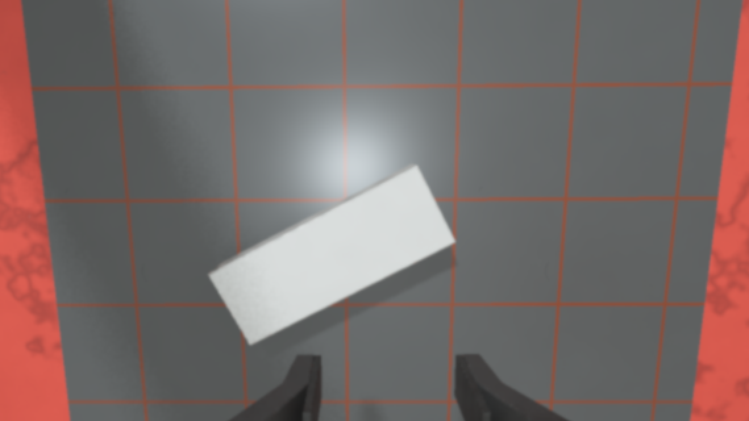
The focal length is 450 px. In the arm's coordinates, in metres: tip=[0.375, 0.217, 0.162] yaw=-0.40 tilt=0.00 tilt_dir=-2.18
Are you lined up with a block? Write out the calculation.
Block: at (332, 254)
Going straight down, the gripper lands at: (377, 291)
Offset right in the picture ≈ -0.023 m
Offset up in the picture ≈ 0.026 m
Picture right, in the arm's axes = (cos(yaw), sin(yaw)) = (cos(-0.40), sin(-0.40)) = (0.921, -0.389)
Picture up, in the arm's axes = (-sin(yaw), cos(yaw)) = (0.389, 0.921)
Move = offset right × picture right + offset up × picture up = -0.023 × (0.921, -0.389) + 0.026 × (0.389, 0.921) = (-0.011, 0.033) m
Goal = tip + move = (0.375, 0.217) + (-0.011, 0.033) = (0.364, 0.250) m
Length of the move = √((-0.011)² + 0.033²) = 0.035 m
Lined up (within 0.02 m)? 0.035 ≥ 0.02, so no
